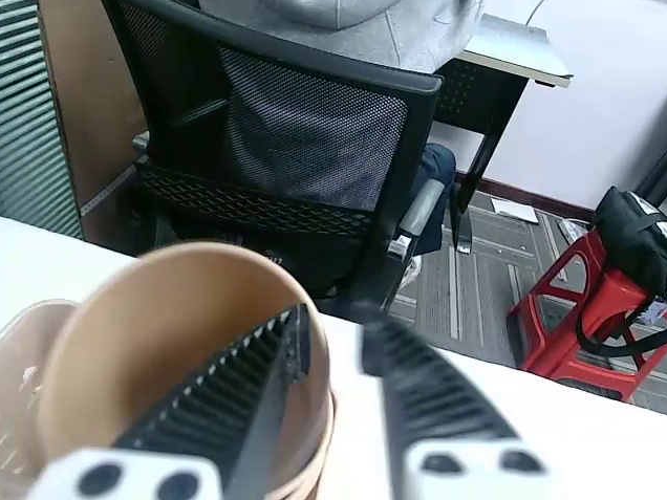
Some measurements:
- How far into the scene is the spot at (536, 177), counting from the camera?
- 80.5 in
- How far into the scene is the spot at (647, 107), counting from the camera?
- 69.8 in
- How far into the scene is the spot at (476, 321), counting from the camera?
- 59.3 in
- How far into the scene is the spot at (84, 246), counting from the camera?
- 18.1 in
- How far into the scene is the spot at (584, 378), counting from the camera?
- 45.4 in
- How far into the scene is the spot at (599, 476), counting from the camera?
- 15.2 in
